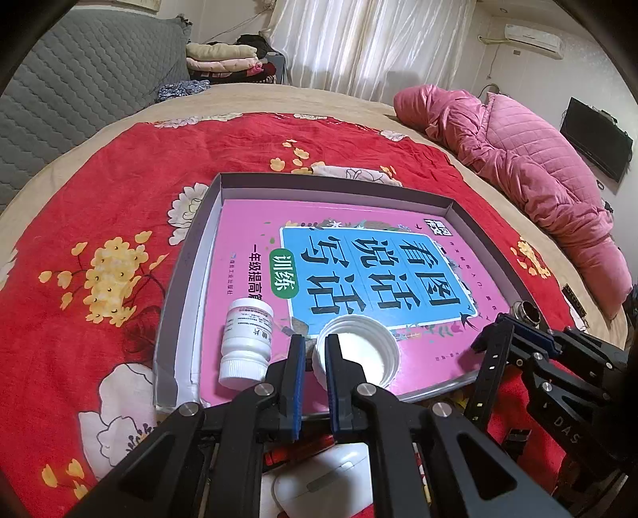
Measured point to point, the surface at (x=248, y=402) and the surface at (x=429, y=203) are 31 cm apart.
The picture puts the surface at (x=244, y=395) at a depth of 7 cm.
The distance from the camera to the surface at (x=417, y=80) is 194 cm.
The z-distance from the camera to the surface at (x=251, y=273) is 18 cm.
